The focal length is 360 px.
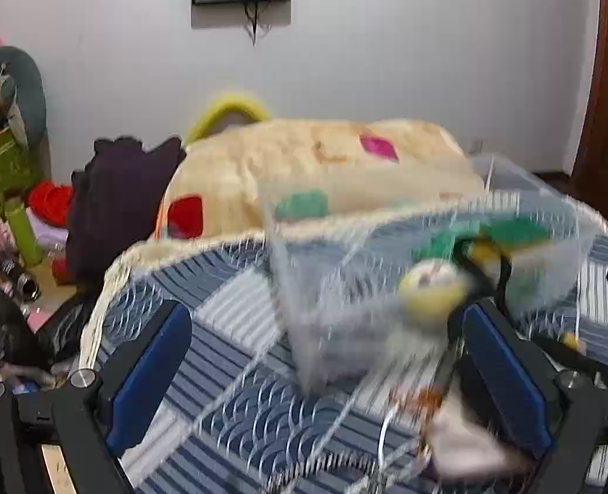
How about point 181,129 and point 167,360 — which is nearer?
point 167,360

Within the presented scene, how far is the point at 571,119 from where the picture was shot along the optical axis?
1.764 meters

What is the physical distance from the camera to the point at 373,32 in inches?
52.79

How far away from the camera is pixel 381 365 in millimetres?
233

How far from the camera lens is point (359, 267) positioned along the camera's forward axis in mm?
321

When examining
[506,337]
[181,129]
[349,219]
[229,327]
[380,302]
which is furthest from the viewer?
[181,129]

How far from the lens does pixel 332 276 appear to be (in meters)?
0.314

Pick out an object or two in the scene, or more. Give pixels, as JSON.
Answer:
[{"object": "cream blanket", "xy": [327, 160]}]

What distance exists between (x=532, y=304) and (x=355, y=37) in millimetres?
1454

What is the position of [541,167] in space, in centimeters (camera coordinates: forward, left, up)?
(193.9, -155.1, 48.5)

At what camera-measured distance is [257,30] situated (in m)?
1.266

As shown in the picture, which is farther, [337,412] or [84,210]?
[84,210]

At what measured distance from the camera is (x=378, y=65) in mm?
1434

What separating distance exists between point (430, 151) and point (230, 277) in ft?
2.209

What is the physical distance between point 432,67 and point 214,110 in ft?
3.382

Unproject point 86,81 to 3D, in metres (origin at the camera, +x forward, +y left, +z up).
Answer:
(1.229, 0.968, 0.681)

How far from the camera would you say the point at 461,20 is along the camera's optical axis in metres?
1.341

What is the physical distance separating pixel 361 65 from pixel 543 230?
1426mm
